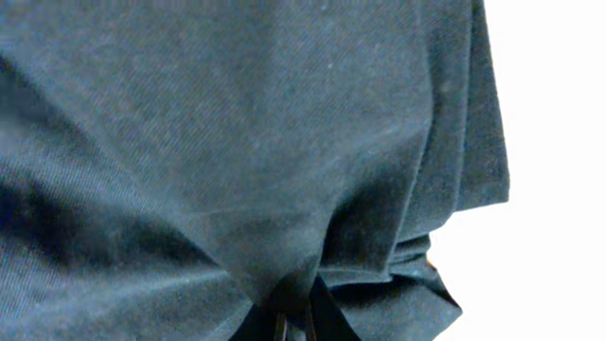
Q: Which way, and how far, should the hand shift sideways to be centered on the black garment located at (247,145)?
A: left 1.3 centimetres
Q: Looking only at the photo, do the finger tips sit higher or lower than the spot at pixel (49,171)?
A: lower
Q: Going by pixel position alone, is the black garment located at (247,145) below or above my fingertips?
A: above
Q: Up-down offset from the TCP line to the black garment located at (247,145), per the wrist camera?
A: up 4.5 centimetres
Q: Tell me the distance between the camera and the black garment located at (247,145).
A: ~7.6 centimetres
